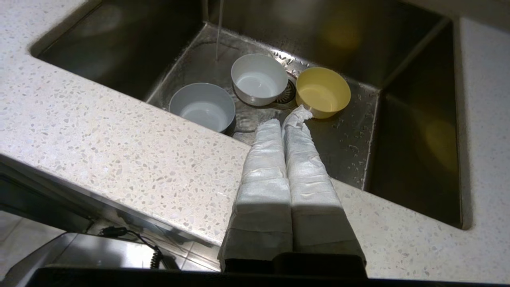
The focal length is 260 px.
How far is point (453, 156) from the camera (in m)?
0.313
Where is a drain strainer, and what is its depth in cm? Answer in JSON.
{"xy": [287, 92], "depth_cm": 58.8}
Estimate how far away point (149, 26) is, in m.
0.458
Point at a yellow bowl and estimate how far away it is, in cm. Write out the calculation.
Position in the image: (322, 92)
Edge pixels: (300, 74), (342, 109)
Size in the image = sqrt((342 - 300)^2 + (109 - 74)^2) = 55 px
True size ≈ 11.8 cm
Distance = focal length * true size / size in the image = 260 * 11.8 / 55 = 55.8 cm
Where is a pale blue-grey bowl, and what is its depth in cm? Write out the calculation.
Position in the image: (203, 105)
Edge pixels: (175, 92), (234, 116)
Size in the image = sqrt((234 - 175)^2 + (116 - 92)^2) = 64 px
True size ≈ 12.3 cm
Distance = focal length * true size / size in the image = 260 * 12.3 / 64 = 50.0 cm
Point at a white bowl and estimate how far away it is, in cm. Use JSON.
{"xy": [259, 78], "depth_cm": 57.8}
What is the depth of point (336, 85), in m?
0.565
